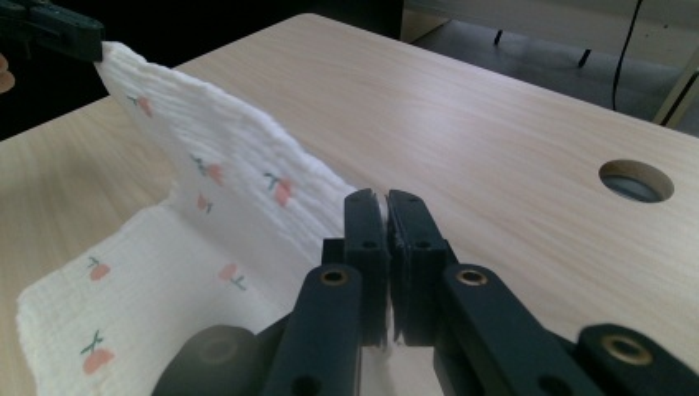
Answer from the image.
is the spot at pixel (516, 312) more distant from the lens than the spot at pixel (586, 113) No
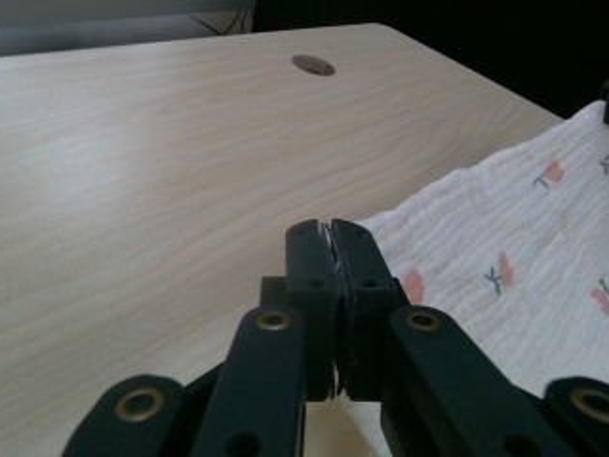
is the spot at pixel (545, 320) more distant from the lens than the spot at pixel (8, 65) No
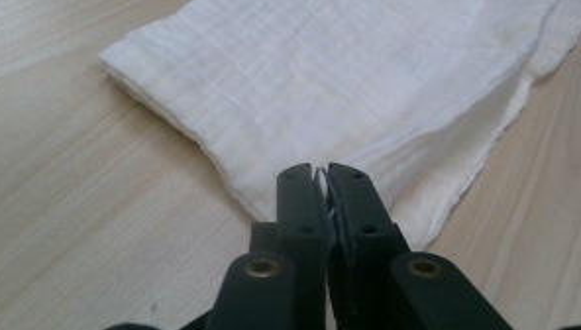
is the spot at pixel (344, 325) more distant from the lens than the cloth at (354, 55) No
